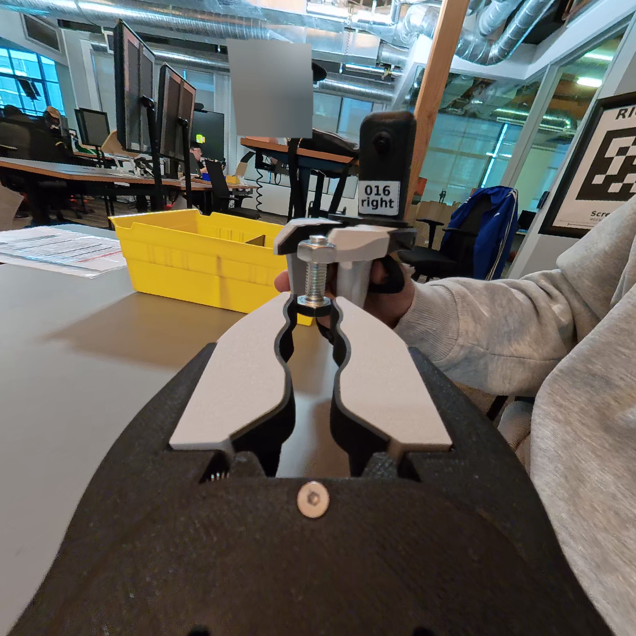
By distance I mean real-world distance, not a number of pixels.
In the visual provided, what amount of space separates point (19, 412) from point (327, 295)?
24.2 centimetres

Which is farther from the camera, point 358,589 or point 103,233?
point 103,233

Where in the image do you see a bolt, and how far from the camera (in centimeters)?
(315,275), 12.3 centimeters

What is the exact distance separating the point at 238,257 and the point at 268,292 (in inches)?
2.30

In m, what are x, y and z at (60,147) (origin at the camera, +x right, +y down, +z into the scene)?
(-2.543, -1.681, 2.631)

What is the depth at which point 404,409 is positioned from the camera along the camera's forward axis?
0.07m

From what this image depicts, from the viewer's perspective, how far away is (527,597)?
3.9cm

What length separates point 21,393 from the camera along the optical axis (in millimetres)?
209

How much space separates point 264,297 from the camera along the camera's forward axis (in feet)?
1.21

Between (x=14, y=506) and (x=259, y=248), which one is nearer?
(x=14, y=506)

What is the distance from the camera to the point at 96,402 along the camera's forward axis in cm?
21.3

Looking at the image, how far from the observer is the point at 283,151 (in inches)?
58.78

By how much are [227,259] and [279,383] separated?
0.30 m

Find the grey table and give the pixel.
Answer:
(86,344)

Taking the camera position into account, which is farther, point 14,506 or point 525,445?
point 525,445

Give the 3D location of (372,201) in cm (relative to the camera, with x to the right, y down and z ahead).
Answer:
(5.2, -11.1, 25.4)

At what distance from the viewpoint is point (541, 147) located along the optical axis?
3975mm

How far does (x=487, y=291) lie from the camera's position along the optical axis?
0.990 ft

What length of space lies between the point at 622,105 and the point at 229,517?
1037 mm
